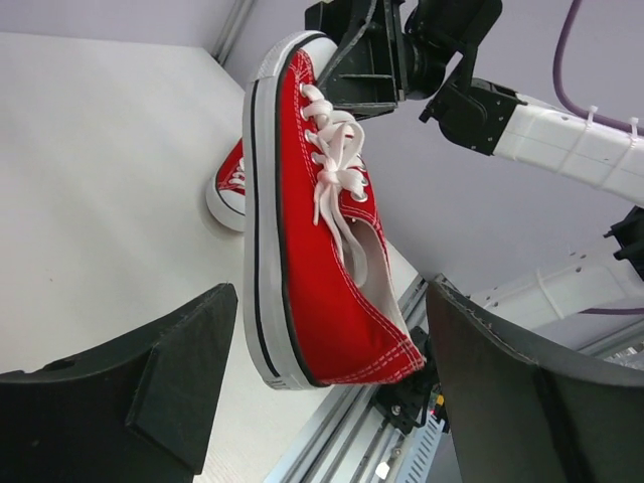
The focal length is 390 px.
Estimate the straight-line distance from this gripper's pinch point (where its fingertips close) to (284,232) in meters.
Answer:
0.06

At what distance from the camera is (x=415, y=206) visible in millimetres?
847

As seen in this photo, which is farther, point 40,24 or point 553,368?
point 40,24

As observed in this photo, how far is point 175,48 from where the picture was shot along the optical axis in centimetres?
82.8

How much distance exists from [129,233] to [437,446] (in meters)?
0.51

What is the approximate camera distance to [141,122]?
62.5cm

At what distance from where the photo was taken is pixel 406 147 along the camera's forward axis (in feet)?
2.67

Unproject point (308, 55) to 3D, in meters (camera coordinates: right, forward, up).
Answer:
(-0.013, 0.263, 0.125)

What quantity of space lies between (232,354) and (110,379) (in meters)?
0.42

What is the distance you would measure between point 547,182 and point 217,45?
2.572 ft

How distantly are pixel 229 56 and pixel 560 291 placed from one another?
0.87 m

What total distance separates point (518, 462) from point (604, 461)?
2.3 centimetres

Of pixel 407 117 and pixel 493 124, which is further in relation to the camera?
pixel 407 117

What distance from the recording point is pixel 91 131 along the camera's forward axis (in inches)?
21.71

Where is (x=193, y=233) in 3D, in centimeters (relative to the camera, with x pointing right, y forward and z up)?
(-18.5, 54.5, 1.1)

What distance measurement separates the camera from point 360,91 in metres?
0.31

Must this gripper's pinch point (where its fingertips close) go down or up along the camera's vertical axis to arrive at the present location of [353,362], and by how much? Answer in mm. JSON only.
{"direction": "down", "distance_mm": 37}

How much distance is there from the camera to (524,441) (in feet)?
0.24

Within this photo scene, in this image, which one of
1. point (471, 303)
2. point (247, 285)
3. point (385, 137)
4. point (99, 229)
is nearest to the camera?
point (471, 303)

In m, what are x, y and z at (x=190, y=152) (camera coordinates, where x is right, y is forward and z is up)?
(-0.226, 0.647, 0.148)

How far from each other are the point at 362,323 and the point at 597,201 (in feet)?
2.22

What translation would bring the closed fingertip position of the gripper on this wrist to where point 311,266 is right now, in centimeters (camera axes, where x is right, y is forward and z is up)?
(-0.9, 4.7, 0.7)

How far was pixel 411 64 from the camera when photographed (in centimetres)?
34.5

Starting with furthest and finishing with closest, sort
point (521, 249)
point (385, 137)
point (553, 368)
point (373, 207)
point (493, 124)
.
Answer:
point (385, 137) → point (521, 249) → point (493, 124) → point (373, 207) → point (553, 368)

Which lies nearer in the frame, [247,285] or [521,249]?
[247,285]

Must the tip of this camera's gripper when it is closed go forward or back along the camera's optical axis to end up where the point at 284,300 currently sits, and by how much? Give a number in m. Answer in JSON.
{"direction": "forward", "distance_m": 0.040}

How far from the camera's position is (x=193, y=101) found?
2.447ft
